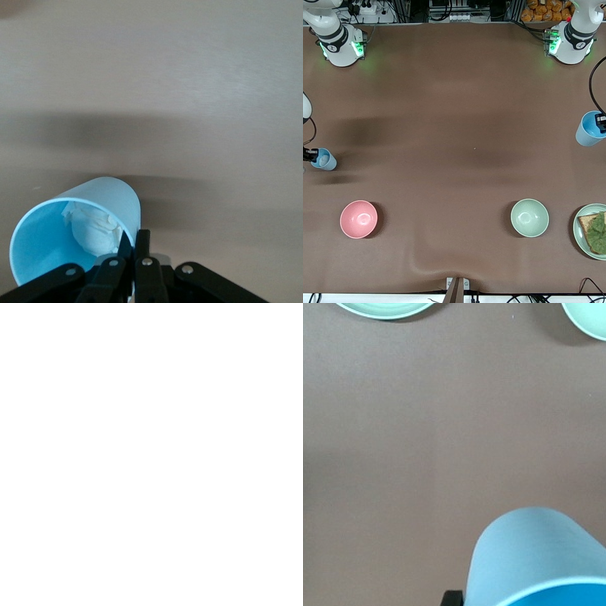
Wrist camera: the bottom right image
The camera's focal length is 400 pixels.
1. What distance separates the point at column 493, row 429 from the camera? I need it in cm. A rough figure will do. Answer in JSON.
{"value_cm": 51}
2. What distance separates the point at column 398, row 419 from the camera? I need it in cm. A rough figure will do. Answer in JSON.
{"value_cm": 52}
3. What distance separates the point at column 601, row 330 from the camera? I need it in cm. A rough figure will do. Answer in JSON.
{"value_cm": 45}
4. What distance separates the point at column 590, row 547 from the camera? I need it in cm. A rough figure will do. Answer in JSON.
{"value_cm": 14}
